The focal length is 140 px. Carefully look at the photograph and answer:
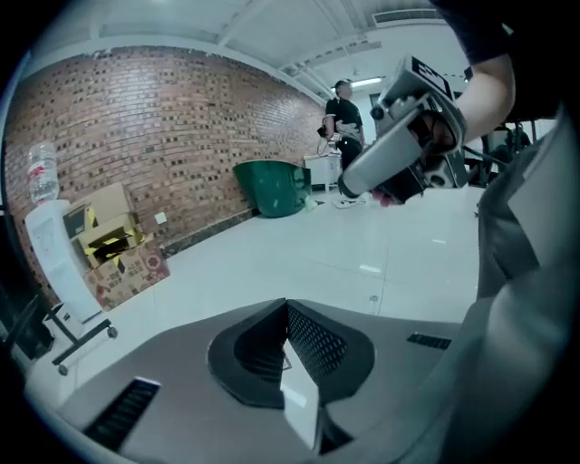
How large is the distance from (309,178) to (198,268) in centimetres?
167.7

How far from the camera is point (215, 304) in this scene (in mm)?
553

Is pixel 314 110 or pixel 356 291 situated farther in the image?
pixel 314 110

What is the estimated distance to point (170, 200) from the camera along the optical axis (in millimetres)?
1049

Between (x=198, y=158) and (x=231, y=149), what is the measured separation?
0.44 meters

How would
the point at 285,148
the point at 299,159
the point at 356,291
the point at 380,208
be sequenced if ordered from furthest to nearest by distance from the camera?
the point at 299,159, the point at 285,148, the point at 380,208, the point at 356,291

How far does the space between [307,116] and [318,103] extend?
41.52 inches

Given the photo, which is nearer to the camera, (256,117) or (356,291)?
(356,291)

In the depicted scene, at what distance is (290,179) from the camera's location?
4.642ft

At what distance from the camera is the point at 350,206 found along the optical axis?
5.270 ft

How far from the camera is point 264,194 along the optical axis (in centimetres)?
141.0

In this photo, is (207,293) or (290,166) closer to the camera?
(207,293)

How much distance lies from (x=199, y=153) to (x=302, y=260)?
4.773ft

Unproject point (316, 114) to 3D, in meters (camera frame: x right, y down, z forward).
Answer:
(0.778, -3.016, 2.970)

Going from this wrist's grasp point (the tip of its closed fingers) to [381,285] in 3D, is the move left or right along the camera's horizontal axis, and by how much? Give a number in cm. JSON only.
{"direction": "right", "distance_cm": 40.5}

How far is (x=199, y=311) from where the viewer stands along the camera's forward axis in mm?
513

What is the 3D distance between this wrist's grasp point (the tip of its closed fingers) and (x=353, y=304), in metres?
0.50

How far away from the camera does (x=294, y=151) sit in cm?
243.0

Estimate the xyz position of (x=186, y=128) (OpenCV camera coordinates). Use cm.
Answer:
(-102.7, -102.1, 101.4)

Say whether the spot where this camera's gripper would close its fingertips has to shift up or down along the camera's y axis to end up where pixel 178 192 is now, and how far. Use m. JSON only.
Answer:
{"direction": "up", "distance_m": 0.400}

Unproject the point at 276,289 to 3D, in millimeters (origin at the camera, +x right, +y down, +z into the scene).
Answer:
(-49, 288, 610)

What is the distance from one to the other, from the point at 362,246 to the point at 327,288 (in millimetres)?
411

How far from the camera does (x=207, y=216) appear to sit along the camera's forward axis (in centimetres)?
136.6

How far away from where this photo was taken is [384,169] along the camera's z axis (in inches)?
4.05

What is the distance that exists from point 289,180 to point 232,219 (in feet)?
2.69

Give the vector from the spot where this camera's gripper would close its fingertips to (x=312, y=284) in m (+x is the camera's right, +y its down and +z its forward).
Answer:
(0.109, 0.210, 0.503)

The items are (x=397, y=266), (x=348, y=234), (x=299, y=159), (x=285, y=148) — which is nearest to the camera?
(x=397, y=266)
